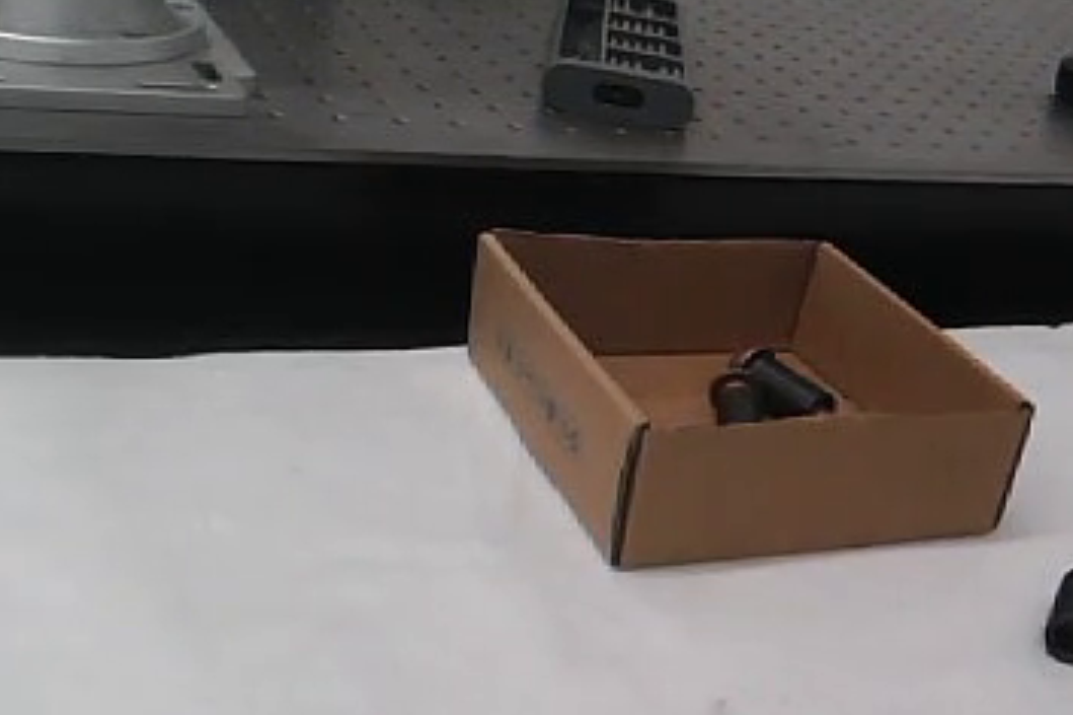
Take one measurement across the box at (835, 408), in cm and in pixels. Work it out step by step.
True span ≈ 18.8 cm
Opposite edges: (497, 397), (1032, 415)
Span in the image = √((1032 - 497)² + (415 - 397)²) = 535 px
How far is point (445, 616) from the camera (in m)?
0.434
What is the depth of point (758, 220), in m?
0.682
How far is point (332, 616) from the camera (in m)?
0.424
